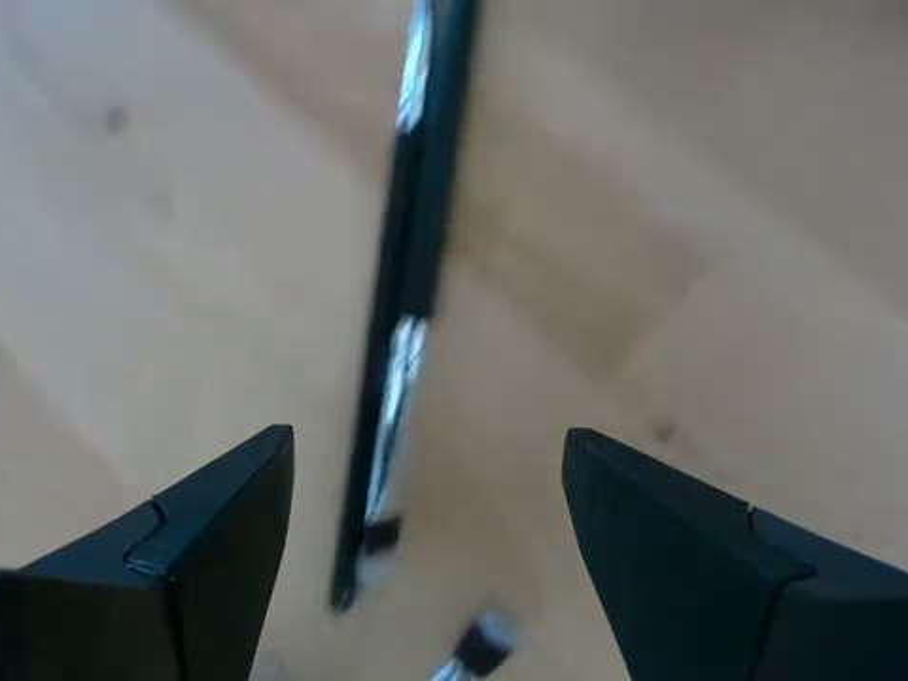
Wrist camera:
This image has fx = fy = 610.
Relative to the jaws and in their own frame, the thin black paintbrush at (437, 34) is 4 millimeters right, 74 millimeters up and 50 millimeters forward.
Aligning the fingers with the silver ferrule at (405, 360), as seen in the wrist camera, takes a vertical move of 7 millimeters up.
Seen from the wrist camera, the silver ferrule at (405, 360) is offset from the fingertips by 3 millimeters left.
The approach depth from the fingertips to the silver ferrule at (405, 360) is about 27 millimeters.
